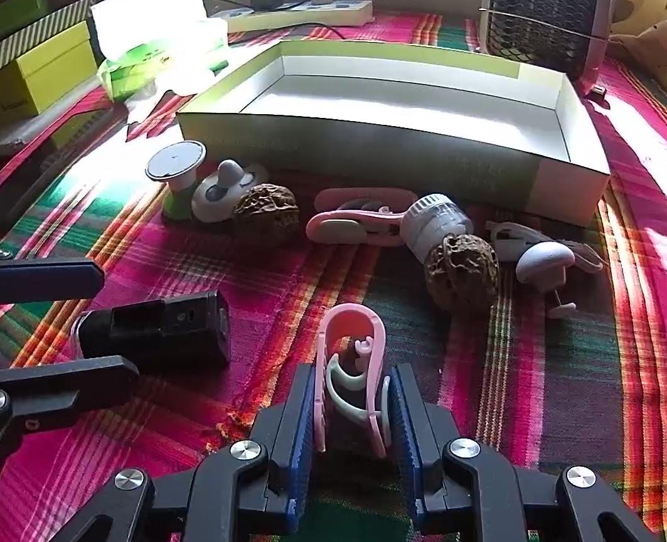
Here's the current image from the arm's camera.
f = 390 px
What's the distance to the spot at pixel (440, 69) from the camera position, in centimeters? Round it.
27
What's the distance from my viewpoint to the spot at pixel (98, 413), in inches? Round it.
5
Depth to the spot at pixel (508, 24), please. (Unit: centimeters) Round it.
26
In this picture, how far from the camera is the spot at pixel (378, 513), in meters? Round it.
0.10
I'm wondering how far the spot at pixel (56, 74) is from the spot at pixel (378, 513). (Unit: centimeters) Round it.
63
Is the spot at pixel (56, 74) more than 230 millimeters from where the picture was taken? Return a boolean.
true
